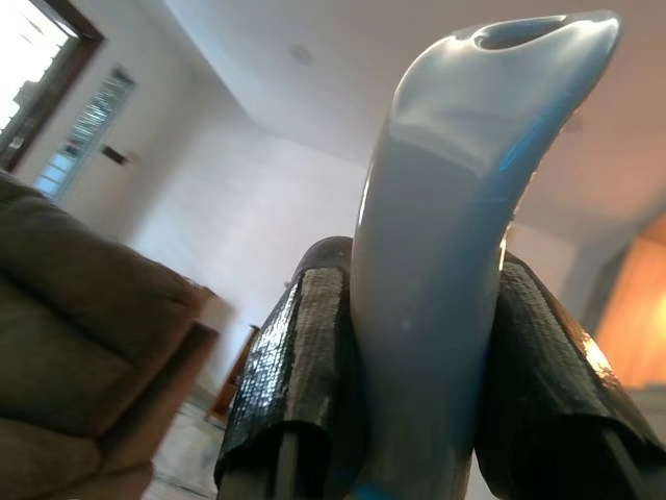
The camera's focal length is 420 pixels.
distance from camera to the surface at (394,301)?
a: 0.059 m b: 0.234 m c: 0.117 m d: 0.467 m
a: 0.059 m
Distance between the surface at (370,341) and the surface at (387,373) please
0.005 m
From the camera, how far is the surface at (401,377)?
a: 0.061 m b: 0.105 m
a: 0.061 m
which one is more distant the surface at (387,373) or the surface at (54,474)
a: the surface at (387,373) b: the surface at (54,474)
b: the surface at (54,474)
